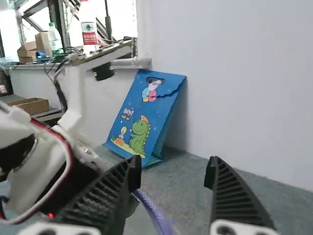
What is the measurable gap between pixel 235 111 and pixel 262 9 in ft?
0.688

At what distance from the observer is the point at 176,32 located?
0.568 meters

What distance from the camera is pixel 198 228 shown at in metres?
0.363

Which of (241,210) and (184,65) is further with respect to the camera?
(184,65)

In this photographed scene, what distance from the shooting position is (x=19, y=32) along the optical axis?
6.444ft

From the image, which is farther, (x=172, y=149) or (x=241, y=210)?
(x=172, y=149)

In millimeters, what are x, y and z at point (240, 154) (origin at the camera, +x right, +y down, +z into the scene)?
(185, 86, 518)

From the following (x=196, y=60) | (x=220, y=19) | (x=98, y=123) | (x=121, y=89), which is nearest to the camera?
(x=220, y=19)

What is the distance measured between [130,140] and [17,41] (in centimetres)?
202.7

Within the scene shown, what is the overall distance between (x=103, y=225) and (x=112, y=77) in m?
0.764

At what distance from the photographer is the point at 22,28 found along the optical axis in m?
1.952

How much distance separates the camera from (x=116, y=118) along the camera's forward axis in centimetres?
67.9

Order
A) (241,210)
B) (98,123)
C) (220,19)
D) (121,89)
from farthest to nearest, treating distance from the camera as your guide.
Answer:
1. (98,123)
2. (121,89)
3. (220,19)
4. (241,210)

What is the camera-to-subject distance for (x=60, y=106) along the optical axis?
118.4cm

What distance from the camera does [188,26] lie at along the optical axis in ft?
1.768

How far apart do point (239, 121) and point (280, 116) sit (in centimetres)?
8.7

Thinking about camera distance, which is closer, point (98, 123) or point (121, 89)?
point (121, 89)

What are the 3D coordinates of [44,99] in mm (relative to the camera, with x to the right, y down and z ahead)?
(-622, -96, 1174)

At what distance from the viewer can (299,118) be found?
414 mm

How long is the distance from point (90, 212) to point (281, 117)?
0.443 metres

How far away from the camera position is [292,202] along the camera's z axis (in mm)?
403

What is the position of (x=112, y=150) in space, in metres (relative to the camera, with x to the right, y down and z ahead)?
(-0.143, 0.095, 0.641)

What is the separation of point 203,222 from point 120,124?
37.9 cm
